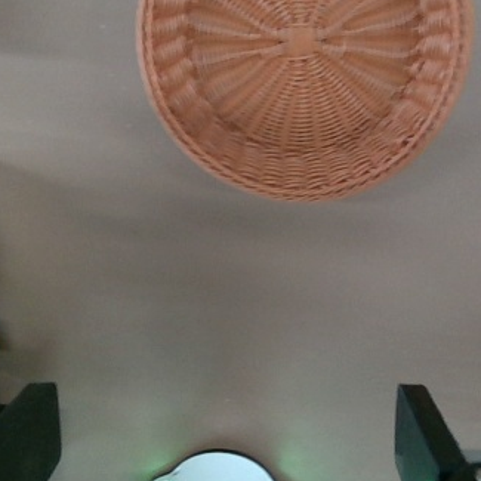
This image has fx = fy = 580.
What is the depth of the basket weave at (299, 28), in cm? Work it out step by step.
Physical span ≈ 29.1 cm
Edges: (138, 28), (471, 28)
Span in pixels = 471 − 138 = 333 px
Distance = focal length × physical span / span in pixels = 580 × 29.1 / 333 = 50.7 cm
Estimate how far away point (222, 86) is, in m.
0.566
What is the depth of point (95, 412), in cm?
73.2
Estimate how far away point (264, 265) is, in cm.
64.7
